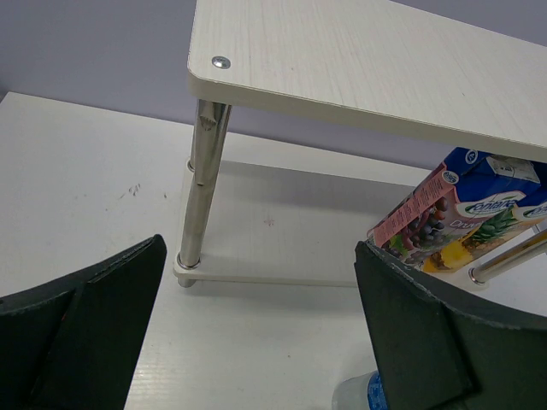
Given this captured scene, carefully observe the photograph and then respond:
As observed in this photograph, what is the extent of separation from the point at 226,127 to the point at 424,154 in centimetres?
62.3

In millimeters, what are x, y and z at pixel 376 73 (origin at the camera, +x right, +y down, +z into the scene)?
(81, -104, 257)

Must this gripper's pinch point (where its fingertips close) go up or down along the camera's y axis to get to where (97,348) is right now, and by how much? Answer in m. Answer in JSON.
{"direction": "down", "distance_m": 0.023}

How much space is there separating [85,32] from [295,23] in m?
0.405

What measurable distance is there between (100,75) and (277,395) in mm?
571

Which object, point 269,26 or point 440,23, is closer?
point 269,26

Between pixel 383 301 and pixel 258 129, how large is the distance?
1.955 ft

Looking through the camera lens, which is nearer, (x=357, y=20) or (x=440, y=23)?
(x=357, y=20)

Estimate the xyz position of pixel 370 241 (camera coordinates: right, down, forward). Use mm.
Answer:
(152, 53, 518)

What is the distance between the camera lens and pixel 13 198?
480mm

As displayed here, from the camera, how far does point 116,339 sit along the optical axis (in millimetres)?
105

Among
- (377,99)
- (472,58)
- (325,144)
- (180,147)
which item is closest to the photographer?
(377,99)

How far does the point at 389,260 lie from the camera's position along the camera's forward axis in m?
0.115

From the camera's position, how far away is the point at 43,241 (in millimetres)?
458

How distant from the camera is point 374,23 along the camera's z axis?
310mm

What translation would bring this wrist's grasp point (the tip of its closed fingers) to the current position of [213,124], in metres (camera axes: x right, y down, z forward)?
(-0.036, -0.077, 0.091)

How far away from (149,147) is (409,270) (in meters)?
0.571

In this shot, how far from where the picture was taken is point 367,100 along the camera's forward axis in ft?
0.760

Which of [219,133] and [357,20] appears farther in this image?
[357,20]

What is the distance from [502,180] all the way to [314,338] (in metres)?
0.314

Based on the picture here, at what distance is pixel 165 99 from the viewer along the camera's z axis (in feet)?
1.996

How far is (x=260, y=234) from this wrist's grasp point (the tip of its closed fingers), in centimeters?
33.2

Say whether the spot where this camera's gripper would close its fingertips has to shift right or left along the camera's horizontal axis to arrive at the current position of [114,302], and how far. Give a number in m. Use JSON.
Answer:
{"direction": "left", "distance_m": 0.043}

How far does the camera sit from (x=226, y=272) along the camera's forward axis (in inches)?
17.14

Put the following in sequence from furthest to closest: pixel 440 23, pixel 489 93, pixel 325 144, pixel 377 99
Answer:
pixel 325 144 → pixel 440 23 → pixel 489 93 → pixel 377 99

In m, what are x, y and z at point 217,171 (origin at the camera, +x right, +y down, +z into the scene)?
(-0.047, -0.031, 0.286)

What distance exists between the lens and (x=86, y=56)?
0.537 meters
